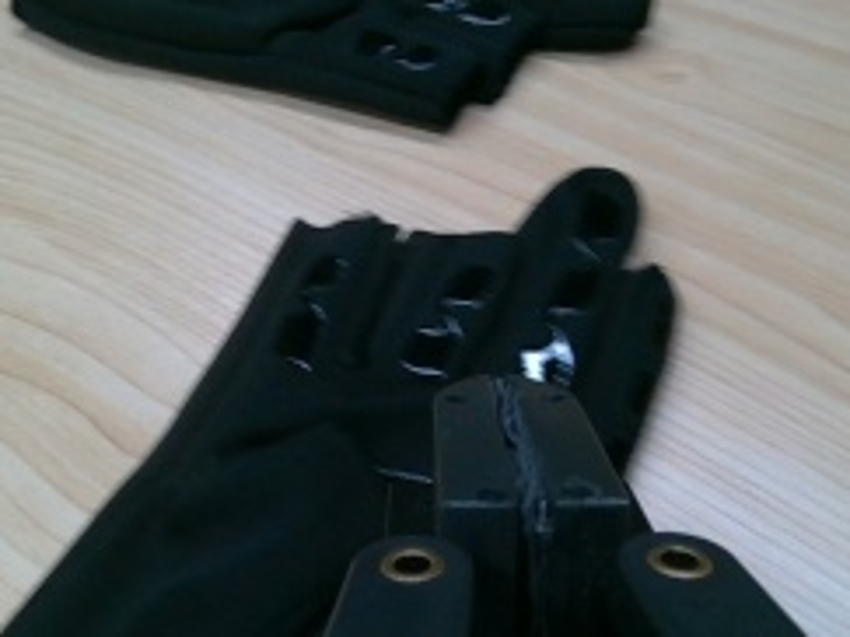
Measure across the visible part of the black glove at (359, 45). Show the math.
True size: about 19.2 cm
Edges: (71, 45), (627, 45)
Size in the image = 627 - 71 = 556 px
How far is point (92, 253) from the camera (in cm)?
21.3
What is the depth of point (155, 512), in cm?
15.8
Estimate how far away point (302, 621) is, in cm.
13.7
